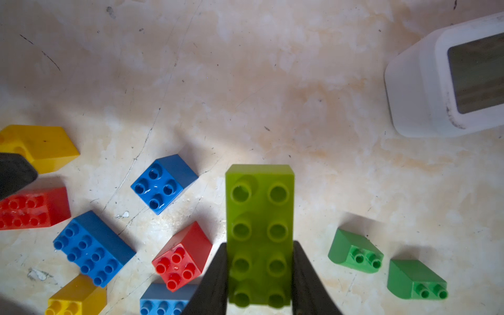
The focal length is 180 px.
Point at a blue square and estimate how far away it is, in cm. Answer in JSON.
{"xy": [161, 184], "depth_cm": 14.3}
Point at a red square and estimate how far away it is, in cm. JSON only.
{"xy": [179, 263], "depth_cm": 14.6}
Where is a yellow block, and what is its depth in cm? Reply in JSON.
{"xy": [81, 299], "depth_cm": 16.8}
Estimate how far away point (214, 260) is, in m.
0.08
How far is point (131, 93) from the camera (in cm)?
17.3
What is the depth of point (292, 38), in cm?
16.8
